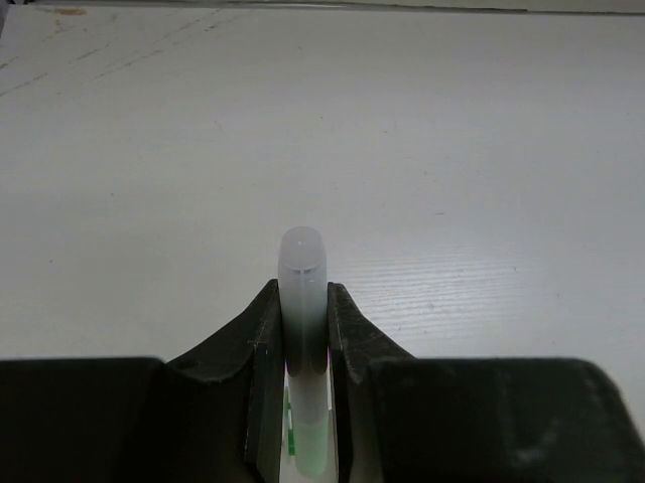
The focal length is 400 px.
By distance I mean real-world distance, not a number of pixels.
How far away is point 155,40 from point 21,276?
0.258m

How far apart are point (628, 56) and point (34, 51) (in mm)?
653

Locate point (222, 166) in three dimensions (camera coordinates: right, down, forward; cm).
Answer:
(-9.0, -7.1, 34.5)

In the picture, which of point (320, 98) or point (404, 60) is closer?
point (320, 98)

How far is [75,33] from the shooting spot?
385mm

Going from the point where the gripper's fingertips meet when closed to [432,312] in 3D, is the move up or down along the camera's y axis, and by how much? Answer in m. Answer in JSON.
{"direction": "down", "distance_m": 0.036}

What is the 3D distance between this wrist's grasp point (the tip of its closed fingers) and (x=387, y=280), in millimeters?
181

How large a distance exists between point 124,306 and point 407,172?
263mm

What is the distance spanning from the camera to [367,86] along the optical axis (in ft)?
1.322

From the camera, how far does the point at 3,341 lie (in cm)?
26.9

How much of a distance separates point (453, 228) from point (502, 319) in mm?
86

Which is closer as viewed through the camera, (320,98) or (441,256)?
(441,256)

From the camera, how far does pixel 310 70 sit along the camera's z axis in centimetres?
40.3

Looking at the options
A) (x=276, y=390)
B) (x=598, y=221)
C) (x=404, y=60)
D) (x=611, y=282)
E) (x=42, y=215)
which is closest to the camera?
(x=276, y=390)

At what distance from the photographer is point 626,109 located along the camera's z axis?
0.438 m

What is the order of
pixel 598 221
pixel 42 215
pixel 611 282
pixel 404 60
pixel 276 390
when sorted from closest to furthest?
1. pixel 276 390
2. pixel 42 215
3. pixel 611 282
4. pixel 598 221
5. pixel 404 60

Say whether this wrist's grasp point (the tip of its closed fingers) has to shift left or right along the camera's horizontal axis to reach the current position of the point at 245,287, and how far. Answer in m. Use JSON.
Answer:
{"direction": "left", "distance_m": 0.056}

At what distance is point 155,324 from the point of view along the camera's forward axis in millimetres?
285

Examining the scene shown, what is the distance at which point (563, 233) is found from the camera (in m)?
0.360

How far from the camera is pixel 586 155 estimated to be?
15.84 inches

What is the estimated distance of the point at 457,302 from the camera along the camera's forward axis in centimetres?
32.0

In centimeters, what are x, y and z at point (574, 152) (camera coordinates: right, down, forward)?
(25.7, -9.8, 40.2)

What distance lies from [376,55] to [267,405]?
423 mm

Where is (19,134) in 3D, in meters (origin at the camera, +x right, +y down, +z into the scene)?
(-0.262, -0.097, 0.334)

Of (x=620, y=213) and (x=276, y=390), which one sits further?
(x=620, y=213)

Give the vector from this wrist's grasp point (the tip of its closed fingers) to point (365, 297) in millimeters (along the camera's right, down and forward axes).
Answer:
(37, 23, 163)

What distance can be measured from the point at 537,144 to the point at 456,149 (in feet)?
0.300
